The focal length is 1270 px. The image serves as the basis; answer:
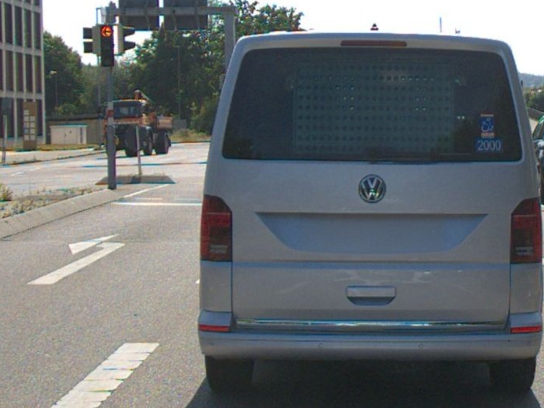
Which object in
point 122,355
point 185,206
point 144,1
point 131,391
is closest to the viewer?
point 131,391

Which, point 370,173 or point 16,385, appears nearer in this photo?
point 370,173

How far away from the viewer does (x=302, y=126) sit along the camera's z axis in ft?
20.4

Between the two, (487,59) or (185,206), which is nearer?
(487,59)

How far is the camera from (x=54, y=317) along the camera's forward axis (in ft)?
32.9

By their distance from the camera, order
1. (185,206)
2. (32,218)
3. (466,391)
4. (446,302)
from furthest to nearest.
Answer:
(185,206)
(32,218)
(466,391)
(446,302)

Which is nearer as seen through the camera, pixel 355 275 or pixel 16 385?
pixel 355 275

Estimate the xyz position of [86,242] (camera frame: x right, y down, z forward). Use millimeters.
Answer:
(-2227, 427, 15829)

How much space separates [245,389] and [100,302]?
15.0ft

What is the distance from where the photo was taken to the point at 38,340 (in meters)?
8.91

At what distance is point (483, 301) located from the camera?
6.18 metres

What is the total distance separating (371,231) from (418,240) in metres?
0.23

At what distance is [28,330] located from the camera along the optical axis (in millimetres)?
9393

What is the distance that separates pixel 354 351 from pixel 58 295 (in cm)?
565

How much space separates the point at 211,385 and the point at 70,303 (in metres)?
4.34

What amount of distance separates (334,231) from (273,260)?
12.8 inches

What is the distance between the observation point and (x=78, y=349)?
341 inches

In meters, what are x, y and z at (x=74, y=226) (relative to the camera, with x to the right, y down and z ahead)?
(-2.70, 0.28, 18.06)

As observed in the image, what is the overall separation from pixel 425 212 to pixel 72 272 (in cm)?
719

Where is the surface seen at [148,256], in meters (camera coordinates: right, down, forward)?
(-1.36, 0.54, 14.44)

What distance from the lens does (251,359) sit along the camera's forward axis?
6229 millimetres

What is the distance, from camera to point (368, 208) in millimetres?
6446

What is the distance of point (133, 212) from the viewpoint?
20.3 meters
